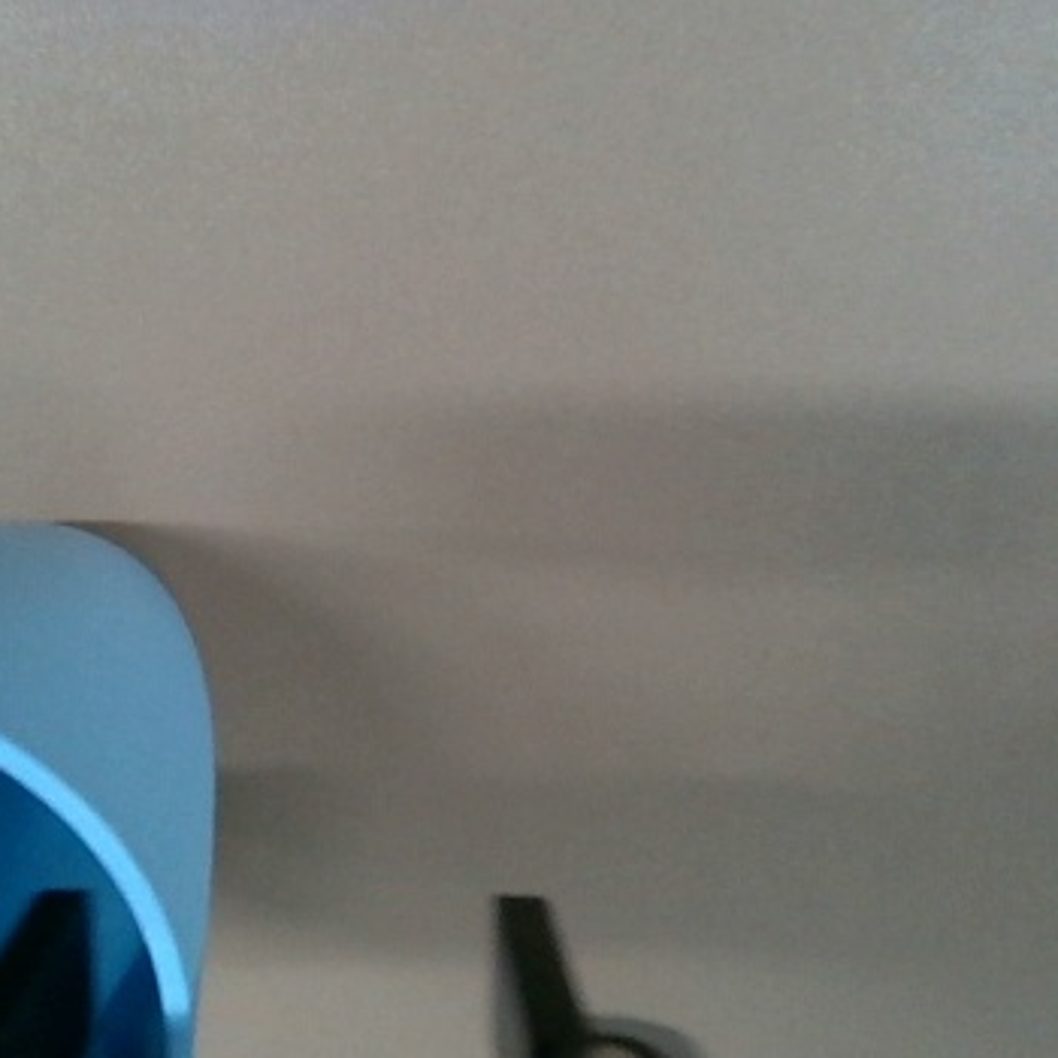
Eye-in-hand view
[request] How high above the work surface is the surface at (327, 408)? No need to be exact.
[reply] 0 mm
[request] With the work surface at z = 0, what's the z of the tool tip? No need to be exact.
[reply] 60 mm
